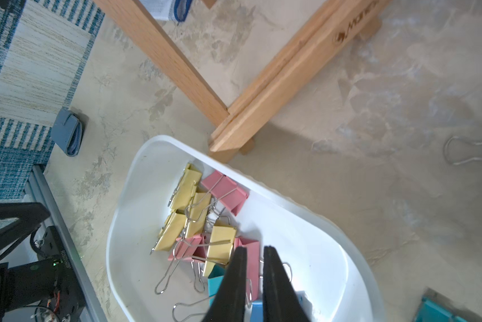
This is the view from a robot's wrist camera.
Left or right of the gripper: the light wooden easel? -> right
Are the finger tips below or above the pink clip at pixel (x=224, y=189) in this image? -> below
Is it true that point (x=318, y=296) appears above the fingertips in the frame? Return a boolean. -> false
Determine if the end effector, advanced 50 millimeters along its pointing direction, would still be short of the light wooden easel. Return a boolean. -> true
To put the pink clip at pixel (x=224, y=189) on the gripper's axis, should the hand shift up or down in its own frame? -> down
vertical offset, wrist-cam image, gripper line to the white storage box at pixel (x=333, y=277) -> 78 millimeters down
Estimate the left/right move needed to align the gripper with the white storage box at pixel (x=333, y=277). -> 69 millimeters right
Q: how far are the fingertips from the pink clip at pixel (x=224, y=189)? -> 125 millimeters
